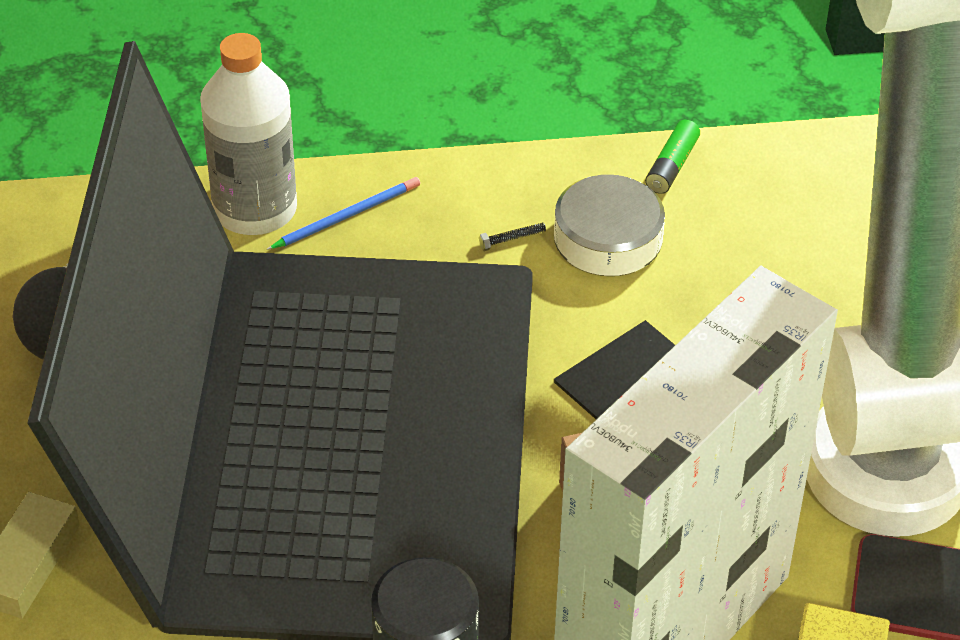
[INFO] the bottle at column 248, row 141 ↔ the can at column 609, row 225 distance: 0.3m.
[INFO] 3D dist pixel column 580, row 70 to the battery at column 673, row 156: 1.1m.
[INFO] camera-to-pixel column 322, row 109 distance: 2.8m.
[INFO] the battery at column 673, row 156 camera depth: 1.8m.
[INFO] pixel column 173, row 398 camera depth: 1.6m.
